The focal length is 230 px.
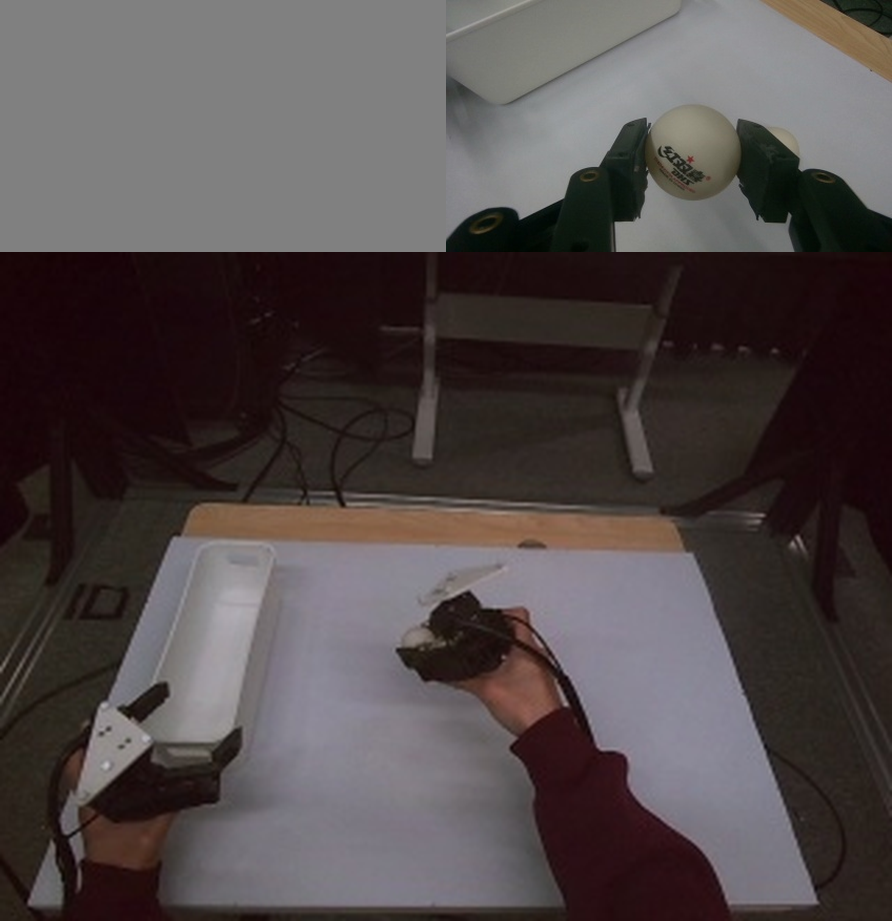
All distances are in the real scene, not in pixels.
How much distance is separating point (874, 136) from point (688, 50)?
21.8cm

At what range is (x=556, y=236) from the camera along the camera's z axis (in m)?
0.05

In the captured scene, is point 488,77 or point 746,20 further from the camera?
point 746,20

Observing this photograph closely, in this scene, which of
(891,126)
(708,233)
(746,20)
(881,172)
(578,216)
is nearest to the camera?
(578,216)

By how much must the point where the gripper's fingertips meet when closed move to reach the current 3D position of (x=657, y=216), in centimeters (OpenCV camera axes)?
(-1.8, 7.3, 8.6)

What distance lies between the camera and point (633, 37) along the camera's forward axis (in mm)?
300

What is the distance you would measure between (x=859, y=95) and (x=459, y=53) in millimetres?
387

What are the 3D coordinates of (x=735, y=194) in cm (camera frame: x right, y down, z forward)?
(6.0, 6.2, 20.5)

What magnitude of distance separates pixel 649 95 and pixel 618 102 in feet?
0.12

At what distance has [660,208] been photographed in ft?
0.66

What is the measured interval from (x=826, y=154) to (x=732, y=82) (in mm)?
119

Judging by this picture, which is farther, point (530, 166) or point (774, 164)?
point (530, 166)

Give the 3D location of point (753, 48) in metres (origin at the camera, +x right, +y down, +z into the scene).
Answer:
(0.107, -0.097, 0.287)

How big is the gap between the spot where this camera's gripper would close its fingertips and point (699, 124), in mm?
43

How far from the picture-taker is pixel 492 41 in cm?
19.2

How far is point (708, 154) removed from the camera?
6.7 cm

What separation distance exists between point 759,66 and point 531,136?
0.874ft

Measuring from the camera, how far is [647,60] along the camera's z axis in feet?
0.92

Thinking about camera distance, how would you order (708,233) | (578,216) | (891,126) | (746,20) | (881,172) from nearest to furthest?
(578,216)
(708,233)
(881,172)
(891,126)
(746,20)

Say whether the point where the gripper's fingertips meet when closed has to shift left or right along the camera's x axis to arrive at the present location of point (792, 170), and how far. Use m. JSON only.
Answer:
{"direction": "right", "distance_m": 0.029}

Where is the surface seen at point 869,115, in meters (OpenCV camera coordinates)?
(0.212, -0.010, 0.239)

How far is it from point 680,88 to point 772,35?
14.9 cm

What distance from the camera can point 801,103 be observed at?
0.815 ft

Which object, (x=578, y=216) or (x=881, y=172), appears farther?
(x=881, y=172)

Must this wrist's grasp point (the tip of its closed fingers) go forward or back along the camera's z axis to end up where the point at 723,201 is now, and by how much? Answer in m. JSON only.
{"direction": "forward", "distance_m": 0.090}

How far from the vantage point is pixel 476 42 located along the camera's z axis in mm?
185

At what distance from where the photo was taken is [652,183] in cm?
21.1
